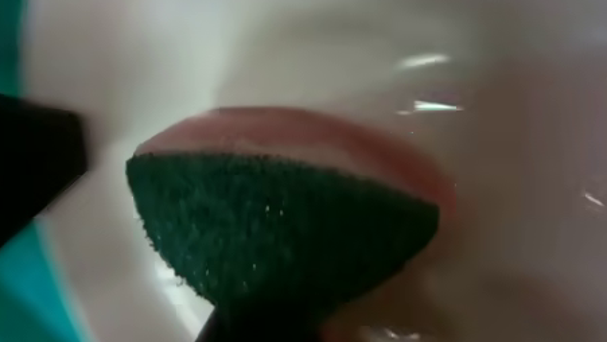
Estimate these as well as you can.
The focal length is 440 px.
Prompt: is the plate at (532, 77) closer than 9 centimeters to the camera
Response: Yes

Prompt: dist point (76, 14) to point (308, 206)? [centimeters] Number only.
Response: 8.5

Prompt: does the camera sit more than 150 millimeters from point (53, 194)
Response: No

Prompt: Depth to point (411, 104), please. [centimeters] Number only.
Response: 8.1

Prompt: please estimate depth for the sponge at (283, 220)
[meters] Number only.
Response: 0.064

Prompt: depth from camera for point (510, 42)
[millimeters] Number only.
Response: 73

